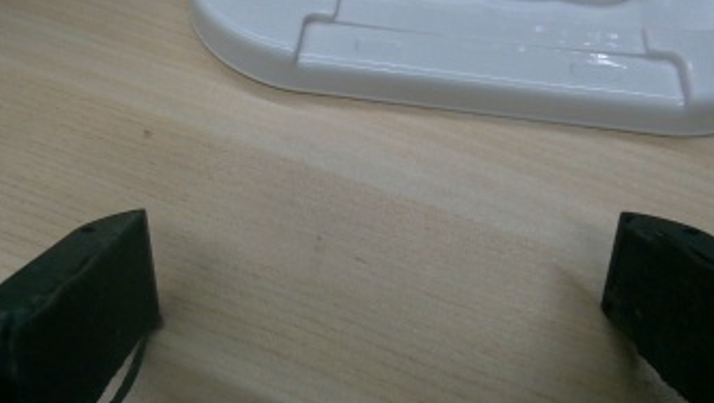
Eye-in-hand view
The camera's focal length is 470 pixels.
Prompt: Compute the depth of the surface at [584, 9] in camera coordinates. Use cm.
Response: 13.1cm

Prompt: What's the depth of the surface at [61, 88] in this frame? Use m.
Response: 0.120m

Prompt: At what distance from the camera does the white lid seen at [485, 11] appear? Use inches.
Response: 5.1in

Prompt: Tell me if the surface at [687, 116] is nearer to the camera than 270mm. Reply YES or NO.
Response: YES

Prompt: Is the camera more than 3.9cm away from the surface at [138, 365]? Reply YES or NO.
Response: YES

